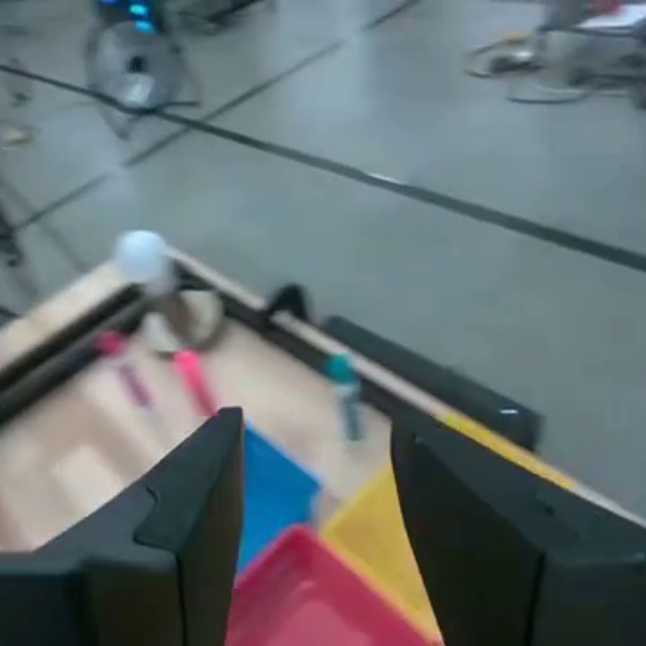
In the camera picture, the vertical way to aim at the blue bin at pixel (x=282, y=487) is down.
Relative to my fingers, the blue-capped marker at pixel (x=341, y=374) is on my right.
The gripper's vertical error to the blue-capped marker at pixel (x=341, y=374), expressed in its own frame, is 151 mm down.
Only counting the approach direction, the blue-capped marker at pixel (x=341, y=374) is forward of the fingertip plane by 341 mm.
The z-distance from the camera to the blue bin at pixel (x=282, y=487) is 519 mm.
